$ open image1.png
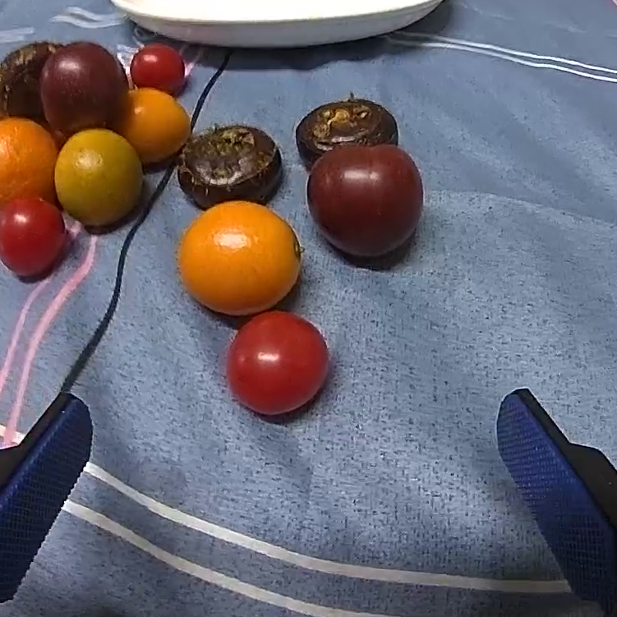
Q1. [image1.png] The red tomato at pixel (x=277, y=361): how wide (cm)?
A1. 2.9 centimetres.

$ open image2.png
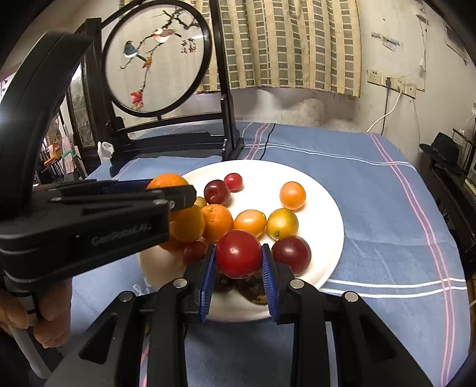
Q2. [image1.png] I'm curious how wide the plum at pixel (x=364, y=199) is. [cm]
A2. 4.0 centimetres.

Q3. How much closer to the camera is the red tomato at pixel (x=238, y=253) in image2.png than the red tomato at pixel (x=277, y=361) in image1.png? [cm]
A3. 3.3 centimetres.

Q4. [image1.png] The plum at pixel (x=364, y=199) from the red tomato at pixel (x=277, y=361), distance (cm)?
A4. 6.2 centimetres.

